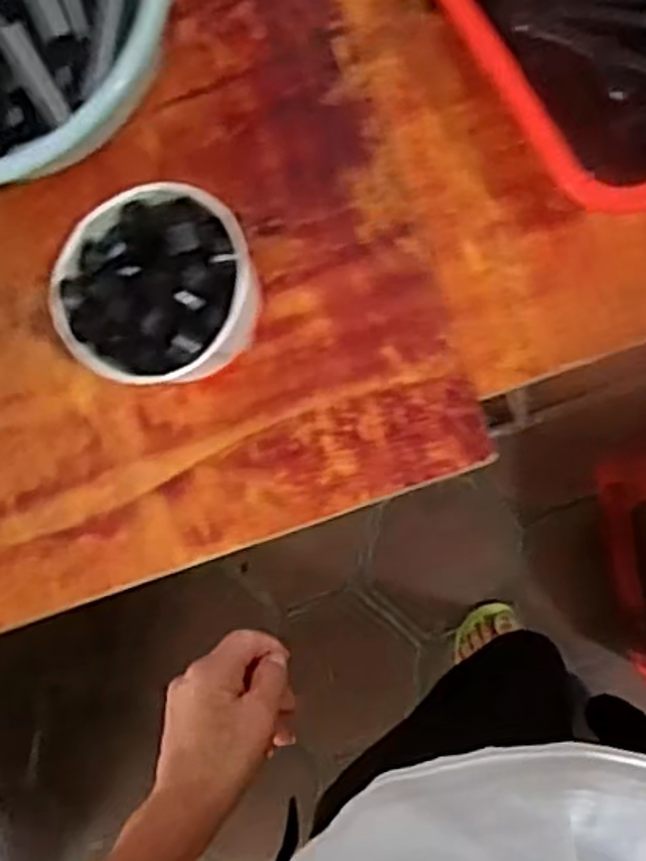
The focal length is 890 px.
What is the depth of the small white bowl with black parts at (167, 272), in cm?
61.2
